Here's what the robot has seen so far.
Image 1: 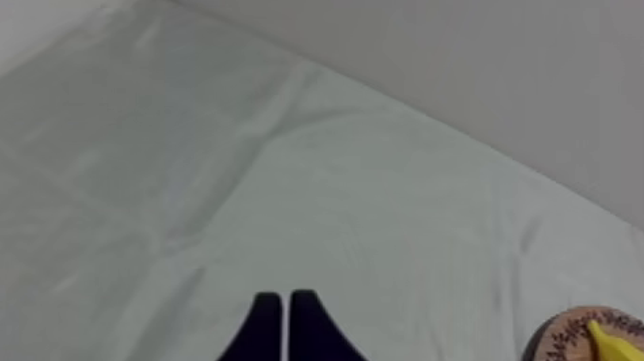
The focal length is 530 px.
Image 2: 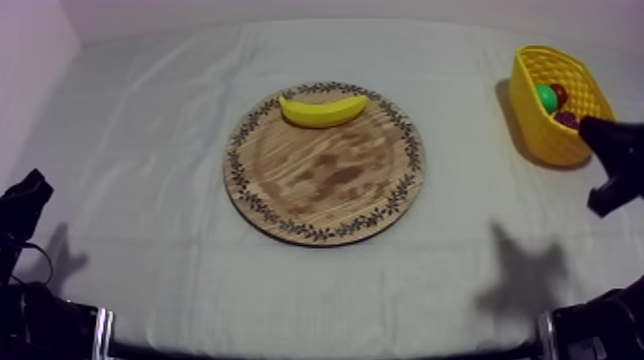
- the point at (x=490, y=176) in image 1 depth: 60.8 cm
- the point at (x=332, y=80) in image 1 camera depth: 65.2 cm
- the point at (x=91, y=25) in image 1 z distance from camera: 57.0 cm
